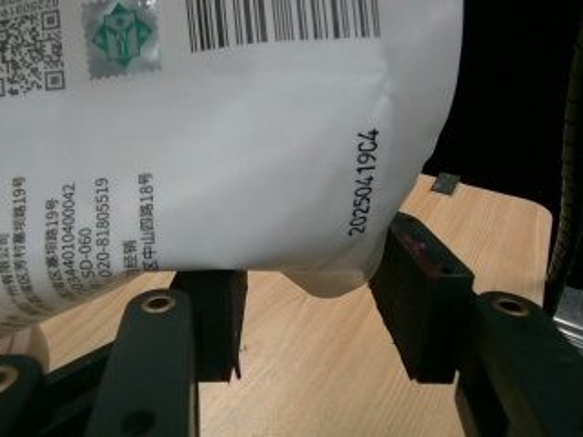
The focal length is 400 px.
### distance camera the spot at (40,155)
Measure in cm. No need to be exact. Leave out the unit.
6

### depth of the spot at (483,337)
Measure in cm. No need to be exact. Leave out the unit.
7

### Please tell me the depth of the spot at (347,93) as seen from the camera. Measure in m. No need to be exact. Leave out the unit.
0.06

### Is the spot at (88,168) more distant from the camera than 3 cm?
Yes.

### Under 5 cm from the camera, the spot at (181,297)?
No.

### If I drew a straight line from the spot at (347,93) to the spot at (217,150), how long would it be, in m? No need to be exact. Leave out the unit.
0.02

